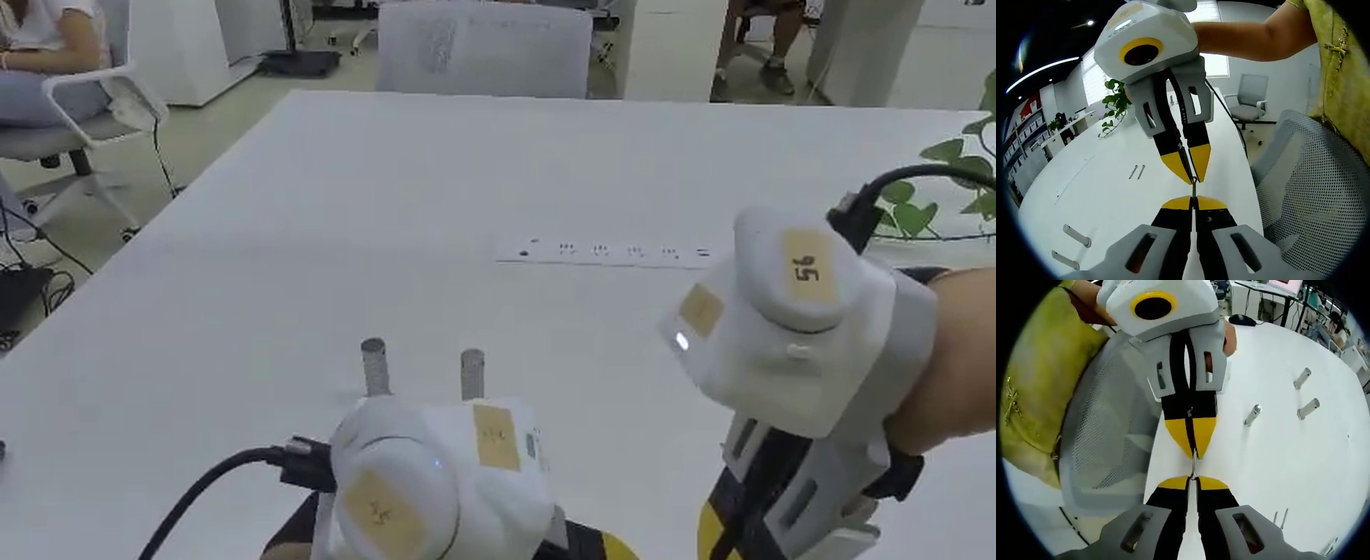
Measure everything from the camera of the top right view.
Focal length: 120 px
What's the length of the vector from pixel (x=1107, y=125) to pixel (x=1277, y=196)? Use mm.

736mm

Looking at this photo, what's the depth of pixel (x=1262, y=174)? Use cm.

23.7cm

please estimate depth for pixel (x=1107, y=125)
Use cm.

54.7cm

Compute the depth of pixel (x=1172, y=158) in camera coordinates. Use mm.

128mm

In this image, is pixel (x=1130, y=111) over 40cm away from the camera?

yes

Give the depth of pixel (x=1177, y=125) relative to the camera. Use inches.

21.1in

